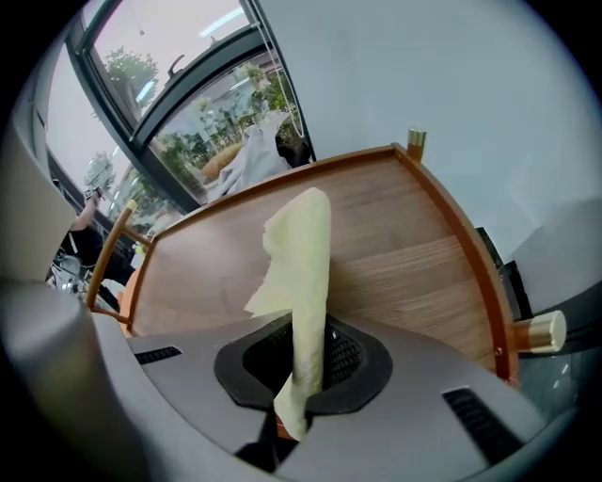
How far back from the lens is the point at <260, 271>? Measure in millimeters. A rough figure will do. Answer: 147 mm.
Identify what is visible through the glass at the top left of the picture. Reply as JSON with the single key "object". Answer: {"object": "green trees and plants"}
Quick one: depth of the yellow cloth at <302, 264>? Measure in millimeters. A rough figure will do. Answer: 85 mm.
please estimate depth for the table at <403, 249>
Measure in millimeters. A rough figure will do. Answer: 108 mm.
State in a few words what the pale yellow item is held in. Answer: The gripper's black jaws
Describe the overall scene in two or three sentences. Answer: A gripper holds a pale yellow, cloth-like item above a wooden table with a raised rim. Behind the table are a plain pale wall and dark-framed windows with greenery visible through them. A person in dark clothing is partly visible at the left.
